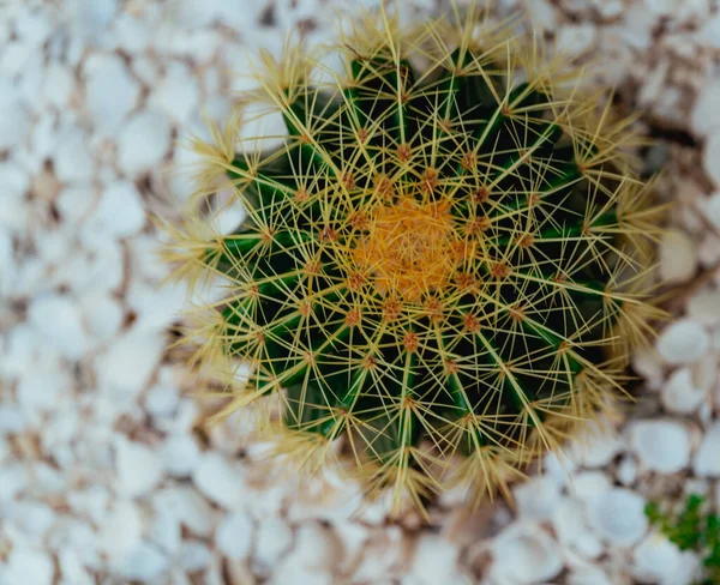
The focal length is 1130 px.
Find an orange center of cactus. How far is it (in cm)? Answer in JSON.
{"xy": [409, 247], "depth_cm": 38.7}
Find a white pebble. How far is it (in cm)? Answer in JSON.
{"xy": [109, 92], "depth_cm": 54.0}
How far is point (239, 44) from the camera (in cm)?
53.3
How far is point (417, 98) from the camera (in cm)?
41.3
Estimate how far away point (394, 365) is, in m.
0.395
